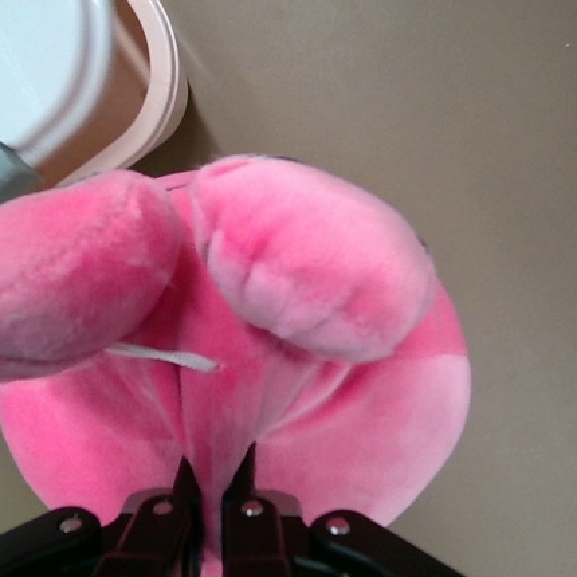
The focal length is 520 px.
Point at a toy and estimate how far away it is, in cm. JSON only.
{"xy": [238, 301], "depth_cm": 14.4}
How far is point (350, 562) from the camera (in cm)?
10.0
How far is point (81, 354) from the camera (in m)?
0.138
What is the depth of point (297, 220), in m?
0.141
